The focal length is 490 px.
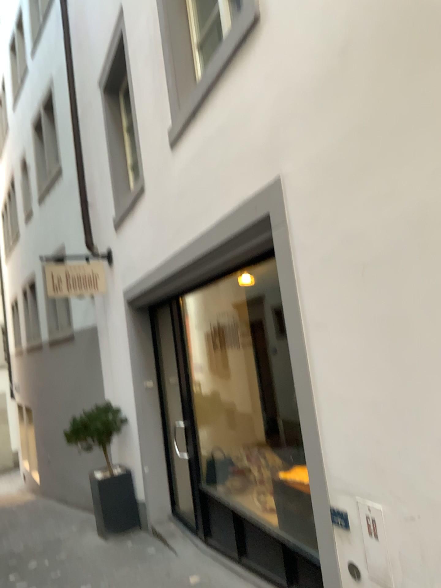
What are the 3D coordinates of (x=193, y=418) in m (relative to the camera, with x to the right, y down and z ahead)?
(-0.25, 1.24, 4.67)

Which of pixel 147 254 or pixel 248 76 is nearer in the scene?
pixel 248 76

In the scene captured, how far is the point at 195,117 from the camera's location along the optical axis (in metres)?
3.32

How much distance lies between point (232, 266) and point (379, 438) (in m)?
1.64

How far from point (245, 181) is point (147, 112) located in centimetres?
192

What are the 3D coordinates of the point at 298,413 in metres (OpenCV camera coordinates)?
(0.37, 0.59, 2.33)

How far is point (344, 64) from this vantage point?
1.84m

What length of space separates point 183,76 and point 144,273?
172 cm

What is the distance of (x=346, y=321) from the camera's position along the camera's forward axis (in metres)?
1.96

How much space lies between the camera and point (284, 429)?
494cm

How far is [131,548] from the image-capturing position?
4.77 metres

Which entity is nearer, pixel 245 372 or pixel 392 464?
pixel 392 464

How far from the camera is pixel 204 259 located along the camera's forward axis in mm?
3395

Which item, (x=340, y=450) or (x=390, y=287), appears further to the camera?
(x=340, y=450)

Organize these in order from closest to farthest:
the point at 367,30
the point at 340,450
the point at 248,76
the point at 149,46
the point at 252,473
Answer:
the point at 367,30
the point at 340,450
the point at 248,76
the point at 149,46
the point at 252,473

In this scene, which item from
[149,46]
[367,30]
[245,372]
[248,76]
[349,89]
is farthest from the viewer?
[245,372]

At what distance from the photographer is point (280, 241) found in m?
2.38

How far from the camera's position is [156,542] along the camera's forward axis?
4.87 metres

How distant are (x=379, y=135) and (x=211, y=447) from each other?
11.9 ft

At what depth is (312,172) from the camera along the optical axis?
2080 millimetres

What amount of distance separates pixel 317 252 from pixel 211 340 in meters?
2.82

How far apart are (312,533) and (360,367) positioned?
1.53m

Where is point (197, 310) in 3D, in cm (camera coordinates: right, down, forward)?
(-21, 22, 480)
